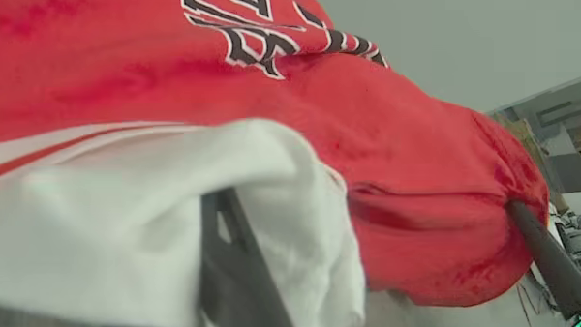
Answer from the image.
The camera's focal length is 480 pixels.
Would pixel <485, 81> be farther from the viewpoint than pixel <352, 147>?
Yes
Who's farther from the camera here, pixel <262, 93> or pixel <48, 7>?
Pixel <262, 93>
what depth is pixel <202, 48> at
7.3 inches
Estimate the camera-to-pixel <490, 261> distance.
13.9 inches
